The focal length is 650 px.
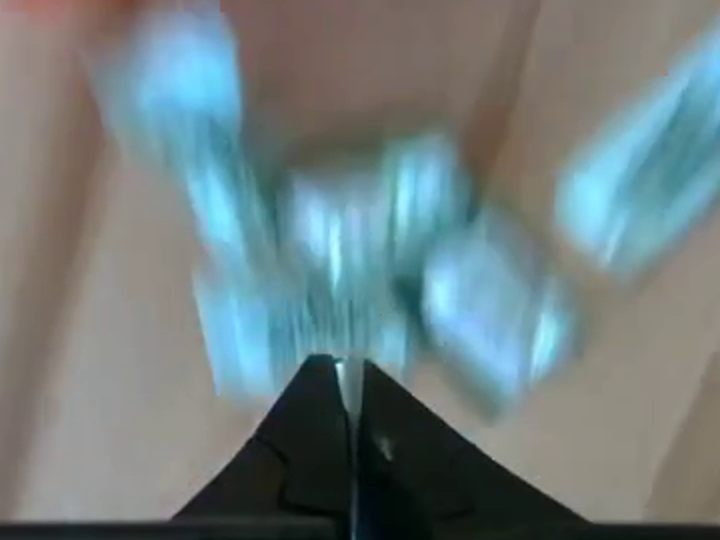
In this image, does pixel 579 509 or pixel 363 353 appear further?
pixel 579 509

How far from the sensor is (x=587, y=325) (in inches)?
7.59

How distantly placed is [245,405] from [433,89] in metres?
0.101

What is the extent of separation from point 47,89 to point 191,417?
0.317ft

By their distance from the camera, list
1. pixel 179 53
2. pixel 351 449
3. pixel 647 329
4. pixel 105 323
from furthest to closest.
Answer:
pixel 647 329 → pixel 105 323 → pixel 179 53 → pixel 351 449

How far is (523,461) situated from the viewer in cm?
19.8

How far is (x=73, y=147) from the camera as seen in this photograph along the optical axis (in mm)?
162

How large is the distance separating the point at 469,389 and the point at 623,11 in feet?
0.358

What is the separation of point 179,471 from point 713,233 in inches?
6.56

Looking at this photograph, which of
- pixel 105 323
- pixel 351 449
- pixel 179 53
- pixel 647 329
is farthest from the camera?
pixel 647 329

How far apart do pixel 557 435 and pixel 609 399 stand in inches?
0.73

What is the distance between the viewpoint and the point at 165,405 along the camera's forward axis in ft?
0.587

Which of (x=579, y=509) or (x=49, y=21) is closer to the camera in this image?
(x=49, y=21)

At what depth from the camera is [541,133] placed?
18.0 cm

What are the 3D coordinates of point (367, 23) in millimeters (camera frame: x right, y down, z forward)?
(1, -63, 168)

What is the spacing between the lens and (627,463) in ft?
0.669

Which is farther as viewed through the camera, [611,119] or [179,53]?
[611,119]

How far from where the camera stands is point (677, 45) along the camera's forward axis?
0.181 metres

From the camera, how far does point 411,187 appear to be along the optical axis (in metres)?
0.169

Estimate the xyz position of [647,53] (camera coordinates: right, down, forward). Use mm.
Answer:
(75, -57, 180)

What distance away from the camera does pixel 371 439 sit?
0.271 feet

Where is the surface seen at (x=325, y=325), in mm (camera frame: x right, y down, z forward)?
(-10, 15, 176)

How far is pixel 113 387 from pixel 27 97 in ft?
0.266
